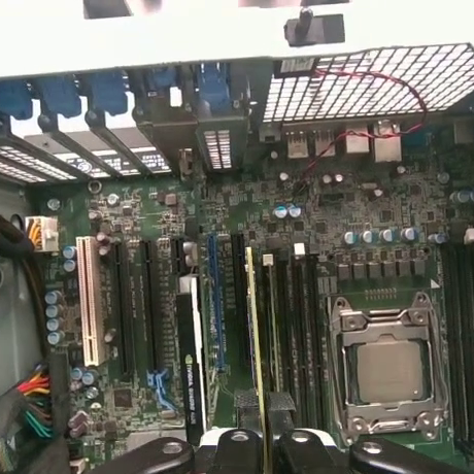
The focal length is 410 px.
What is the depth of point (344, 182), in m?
0.283
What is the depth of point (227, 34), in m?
0.132
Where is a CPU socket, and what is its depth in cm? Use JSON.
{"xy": [385, 350], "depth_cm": 27.5}
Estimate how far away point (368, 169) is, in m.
0.282
